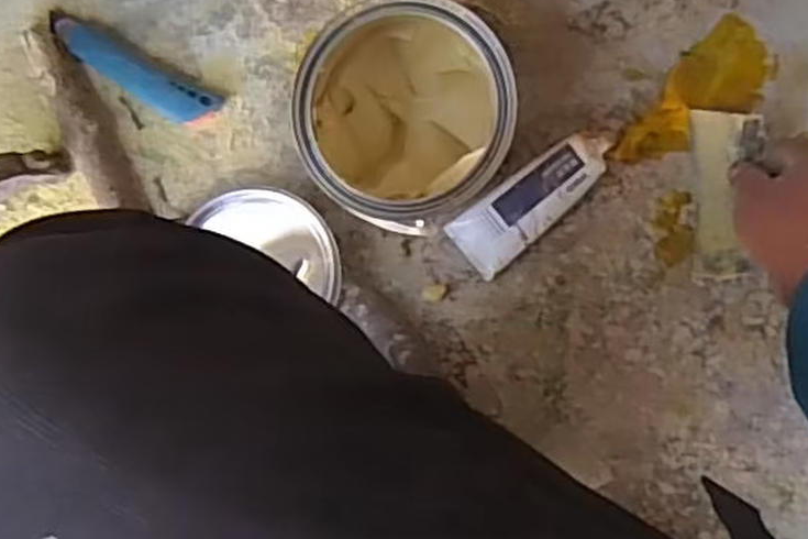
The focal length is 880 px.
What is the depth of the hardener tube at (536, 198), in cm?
71.5
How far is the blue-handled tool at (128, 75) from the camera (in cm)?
74.8
